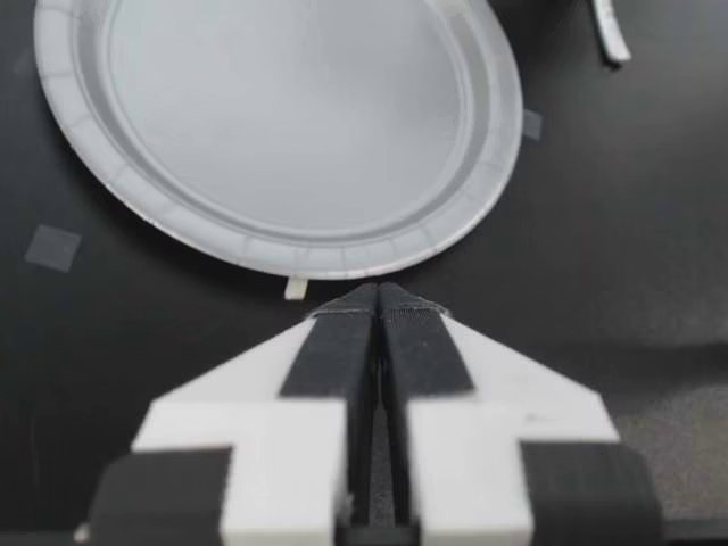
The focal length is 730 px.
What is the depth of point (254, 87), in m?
0.386
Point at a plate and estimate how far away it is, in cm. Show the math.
Pixel: (307, 139)
Edge pixels: (67, 139), (520, 139)
Apparent size = 520 − 67 = 453 px
True size ≈ 23.9 cm
Depth = focal length × true size / apparent size = 730 × 23.9 / 453 = 38.5 cm
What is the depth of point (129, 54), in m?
0.370
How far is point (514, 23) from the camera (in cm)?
47.2
